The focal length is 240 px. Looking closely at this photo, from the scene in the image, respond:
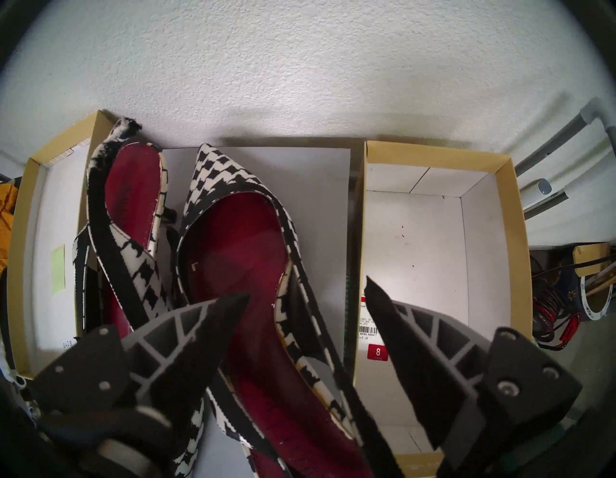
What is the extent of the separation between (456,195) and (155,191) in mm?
320

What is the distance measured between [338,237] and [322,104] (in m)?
0.149

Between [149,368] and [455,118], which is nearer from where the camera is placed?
[149,368]

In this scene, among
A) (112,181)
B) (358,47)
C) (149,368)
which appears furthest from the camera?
(358,47)

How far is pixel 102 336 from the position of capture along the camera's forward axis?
0.209 ft

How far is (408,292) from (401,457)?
0.163 metres

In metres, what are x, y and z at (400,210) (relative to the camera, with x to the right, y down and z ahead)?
(0.118, -0.030, 0.284)

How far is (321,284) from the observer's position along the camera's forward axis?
0.156 m

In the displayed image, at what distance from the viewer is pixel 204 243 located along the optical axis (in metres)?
0.157

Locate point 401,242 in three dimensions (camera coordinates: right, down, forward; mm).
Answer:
(117, 10, 275)

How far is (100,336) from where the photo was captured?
6.4 cm

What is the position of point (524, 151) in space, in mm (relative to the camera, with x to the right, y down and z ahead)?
(300, -112, 263)

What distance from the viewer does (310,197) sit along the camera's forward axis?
0.175 metres

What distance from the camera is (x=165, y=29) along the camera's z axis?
0.477ft

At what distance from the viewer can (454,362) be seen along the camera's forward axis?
0.209 ft

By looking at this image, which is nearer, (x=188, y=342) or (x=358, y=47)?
(x=188, y=342)

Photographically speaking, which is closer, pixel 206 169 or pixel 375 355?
pixel 206 169

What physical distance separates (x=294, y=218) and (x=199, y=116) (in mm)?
182

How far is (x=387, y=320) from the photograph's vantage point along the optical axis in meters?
0.100

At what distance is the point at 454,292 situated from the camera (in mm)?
256

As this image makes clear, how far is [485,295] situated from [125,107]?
441 millimetres

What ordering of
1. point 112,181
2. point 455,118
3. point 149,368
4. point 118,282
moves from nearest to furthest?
point 149,368 < point 118,282 < point 112,181 < point 455,118

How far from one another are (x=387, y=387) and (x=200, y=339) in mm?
233
